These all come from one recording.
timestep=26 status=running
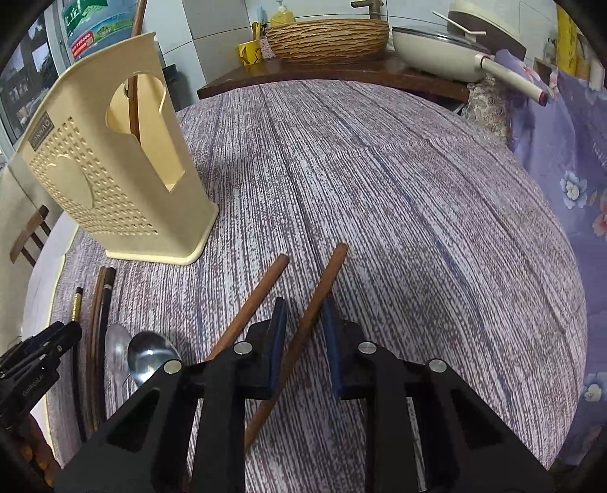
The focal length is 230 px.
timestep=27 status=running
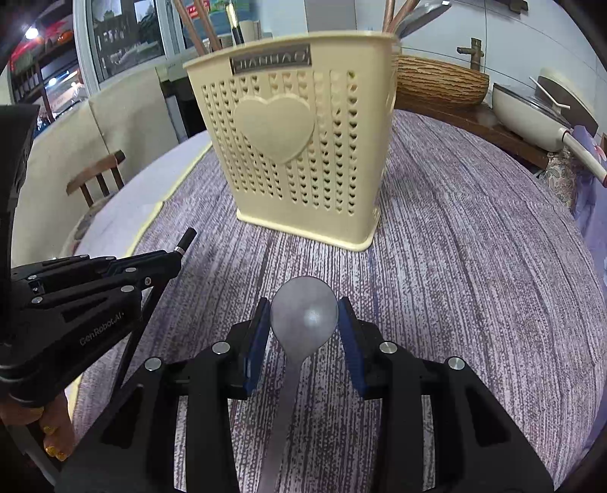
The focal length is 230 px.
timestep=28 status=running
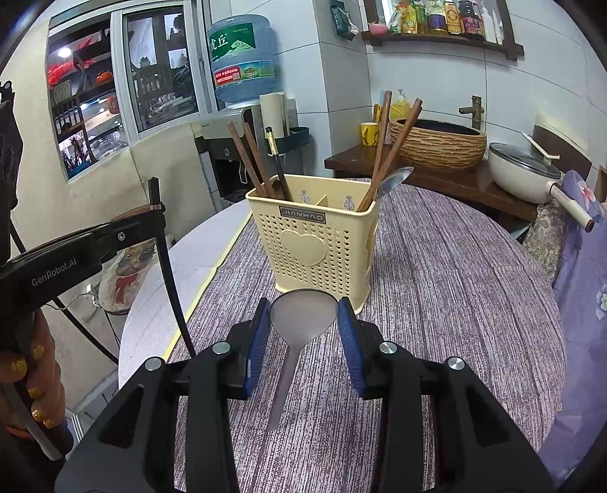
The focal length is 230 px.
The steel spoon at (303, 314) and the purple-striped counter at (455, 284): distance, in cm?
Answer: 29.6 cm or so.
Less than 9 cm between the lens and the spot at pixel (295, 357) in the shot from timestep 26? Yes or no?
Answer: No.
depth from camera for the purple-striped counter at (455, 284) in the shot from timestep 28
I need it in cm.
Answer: It's roughly 29.9 cm from the lens.
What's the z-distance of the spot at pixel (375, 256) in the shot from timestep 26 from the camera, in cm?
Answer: It's about 14.5 cm away.
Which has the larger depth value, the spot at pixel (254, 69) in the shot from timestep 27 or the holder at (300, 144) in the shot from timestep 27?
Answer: The holder at (300, 144) in the shot from timestep 27, by depth.
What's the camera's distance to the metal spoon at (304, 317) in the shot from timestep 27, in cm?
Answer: 11.3 cm, roughly.
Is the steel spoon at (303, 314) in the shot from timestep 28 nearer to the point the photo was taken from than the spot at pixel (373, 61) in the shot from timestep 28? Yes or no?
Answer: Yes.
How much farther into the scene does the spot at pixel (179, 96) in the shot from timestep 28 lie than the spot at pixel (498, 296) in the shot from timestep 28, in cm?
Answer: My estimate is 55.0 cm.
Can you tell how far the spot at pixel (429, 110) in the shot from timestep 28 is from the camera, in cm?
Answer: 84.4 cm or so.
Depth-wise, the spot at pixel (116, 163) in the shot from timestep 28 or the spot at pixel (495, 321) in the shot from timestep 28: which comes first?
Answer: That's the spot at pixel (495, 321) in the shot from timestep 28.
